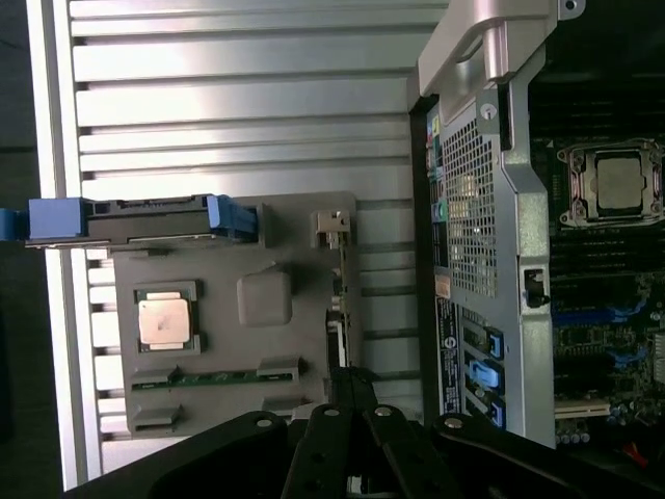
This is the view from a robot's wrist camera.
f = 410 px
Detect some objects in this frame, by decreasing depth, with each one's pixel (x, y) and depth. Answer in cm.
- gray parts tray: [211, 335], 36.7 cm
- computer motherboard: [607, 263], 36.2 cm
- CPU processor: [619, 184], 35.4 cm
- green RAM module: [220, 377], 35.1 cm
- CPU processor: [165, 315], 34.9 cm

